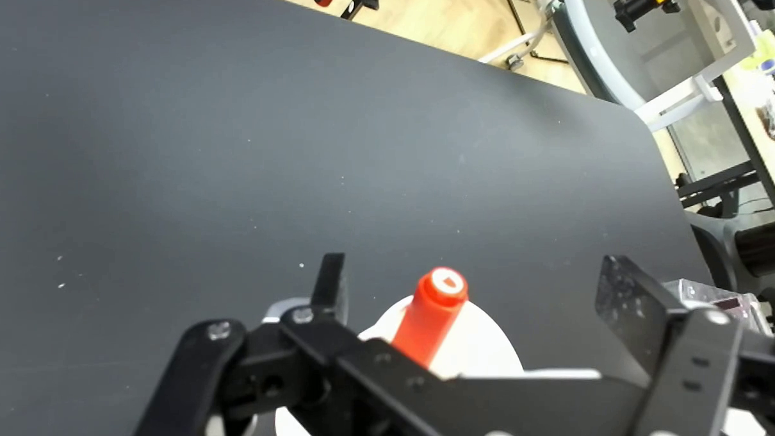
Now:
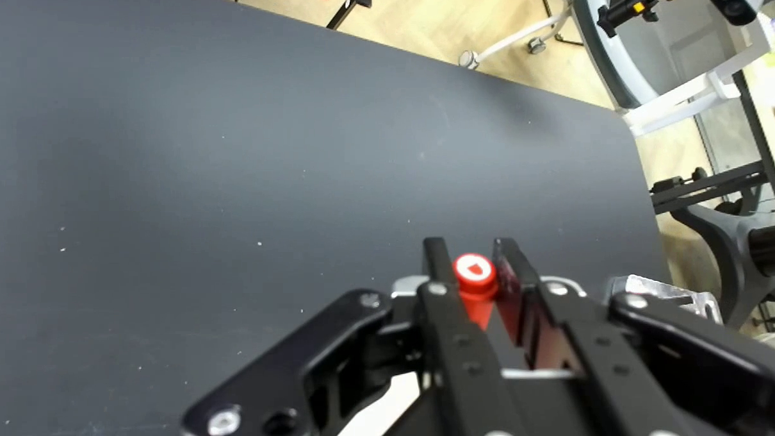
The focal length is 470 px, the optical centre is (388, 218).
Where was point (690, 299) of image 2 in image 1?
[737, 302]
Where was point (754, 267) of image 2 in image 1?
[744, 268]
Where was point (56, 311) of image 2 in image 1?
[54, 373]
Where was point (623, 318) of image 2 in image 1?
on the gripper
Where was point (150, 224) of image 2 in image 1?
[169, 251]
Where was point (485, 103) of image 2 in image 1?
[514, 103]
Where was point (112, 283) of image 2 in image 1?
[126, 330]
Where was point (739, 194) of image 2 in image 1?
[718, 198]
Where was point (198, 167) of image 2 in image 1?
[222, 178]
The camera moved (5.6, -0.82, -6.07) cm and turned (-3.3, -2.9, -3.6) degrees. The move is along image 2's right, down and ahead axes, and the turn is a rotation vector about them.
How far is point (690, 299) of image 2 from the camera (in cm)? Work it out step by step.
Same point in image 1: (737, 302)
Lens distortion: small
With the camera's turn undone = (737, 302) rotated by (3.3, 2.9, 3.6) degrees = (766, 300)
Disparity in x = 766 - 690 = 76 px
Pixels from centre = 766 - 388 = 378 px
Depth = (focal length * move right - pixels from centre * move ahead) / disparity = (470 * 5.6 - 378 * (-6.07)) / 76 = (2632 - (-2294.46)) / 76 = 4926.46 / 76 = 64.8 cm
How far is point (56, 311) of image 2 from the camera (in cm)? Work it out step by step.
Same point in image 1: (54, 373)
Lens distortion: small
With the camera's turn undone = (54, 373) rotated by (3.3, 2.9, 3.6) degrees = (86, 320)
Disparity in x = 86 - 56 = 30 px
Pixels from centre = 86 - 388 = -302 px
Depth = (focal length * move right - pixels from centre * move ahead) / disparity = (470 * 5.6 - (-302) * (-6.07)) / 30 = (2632 - 1833.14) / 30 = 798.86 / 30 = 26.6 cm
